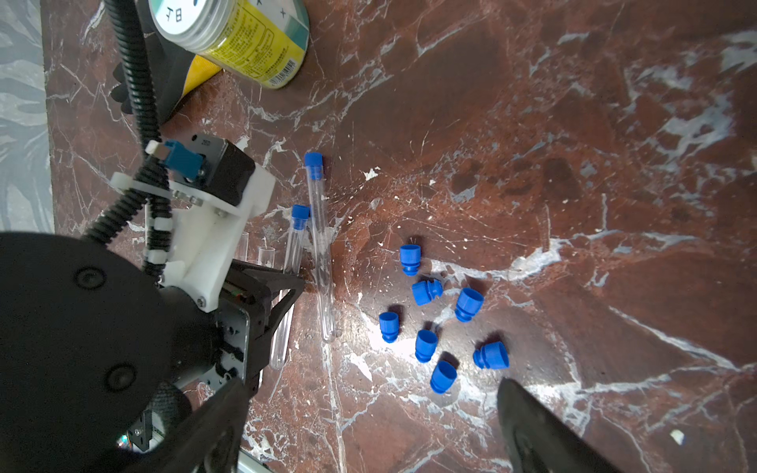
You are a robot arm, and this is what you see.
Query: How far sideways must you move the gripper to be aligned with the bright-blue plastic stopper at (x=387, y=319)? I need it in cm. Positive means right.
Result: +1.3
Query: How far sideways must you move the gripper to be aligned with the test tube at (x=314, y=158)? I need it in cm. Count right as positive.
Result: -5.2
Query: How far sideways must you move the gripper to be aligned with the blue stopper at (x=490, y=357)? I need it in cm. Count right as positive.
Result: +8.0
Query: Report the depth value at the bright-blue plastic stopper at (x=387, y=319). I need it in cm.
Result: 21.0
